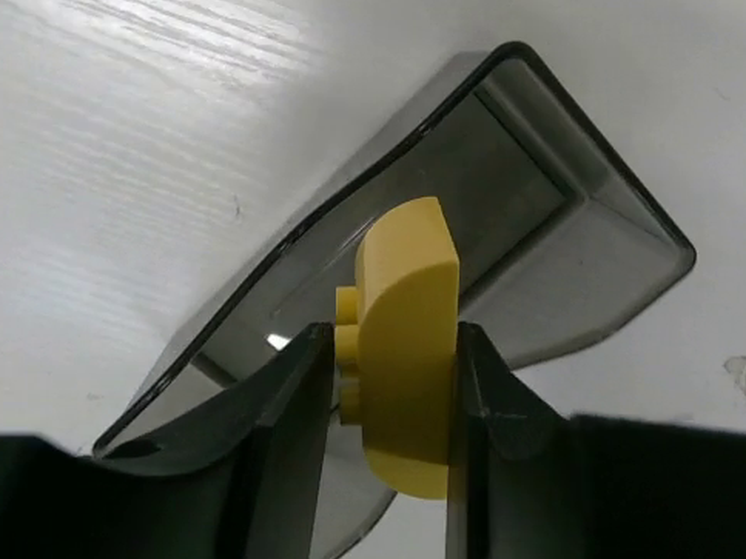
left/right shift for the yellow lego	0.3 inches to the right.
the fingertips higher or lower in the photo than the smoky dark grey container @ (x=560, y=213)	Lower.
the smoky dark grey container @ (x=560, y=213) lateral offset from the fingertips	2.5 inches to the right.
